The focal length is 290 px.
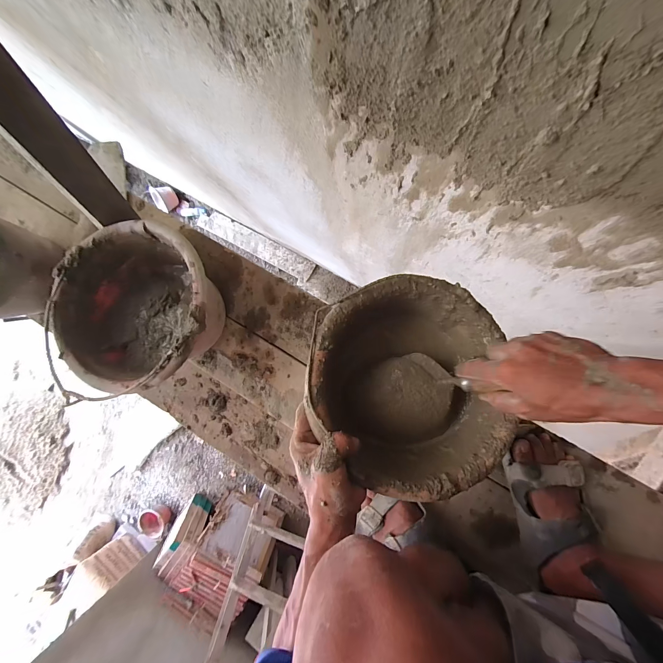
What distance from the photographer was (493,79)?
0.330 meters

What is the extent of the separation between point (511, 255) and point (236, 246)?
94.99 inches

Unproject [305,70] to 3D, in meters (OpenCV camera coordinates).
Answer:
(-0.043, -0.427, 0.475)

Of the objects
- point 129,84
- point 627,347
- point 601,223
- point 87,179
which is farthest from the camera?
point 129,84

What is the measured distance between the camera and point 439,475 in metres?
0.329

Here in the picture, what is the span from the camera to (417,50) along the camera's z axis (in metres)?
0.342

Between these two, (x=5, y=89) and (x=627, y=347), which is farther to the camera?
(x=627, y=347)

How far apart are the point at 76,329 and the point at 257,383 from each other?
0.291 metres

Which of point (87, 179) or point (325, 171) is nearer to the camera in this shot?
point (87, 179)

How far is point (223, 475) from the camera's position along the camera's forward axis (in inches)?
99.95

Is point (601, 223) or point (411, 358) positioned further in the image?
point (601, 223)

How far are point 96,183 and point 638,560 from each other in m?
0.830

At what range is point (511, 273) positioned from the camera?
770 mm

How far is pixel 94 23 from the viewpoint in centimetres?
68.0

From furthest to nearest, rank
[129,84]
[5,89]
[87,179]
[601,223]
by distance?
1. [129,84]
2. [601,223]
3. [87,179]
4. [5,89]

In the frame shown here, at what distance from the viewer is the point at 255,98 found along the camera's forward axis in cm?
62.2

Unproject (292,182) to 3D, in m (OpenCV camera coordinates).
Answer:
(-0.131, -0.497, 0.970)

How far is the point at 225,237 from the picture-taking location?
2.640 meters

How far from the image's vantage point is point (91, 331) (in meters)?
0.461

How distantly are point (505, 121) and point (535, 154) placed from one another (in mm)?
61

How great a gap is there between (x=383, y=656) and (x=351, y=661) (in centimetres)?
1.7

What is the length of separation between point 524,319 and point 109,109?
1.971m

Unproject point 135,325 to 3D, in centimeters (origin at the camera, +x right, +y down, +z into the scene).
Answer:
(-33.8, -1.1, 50.1)
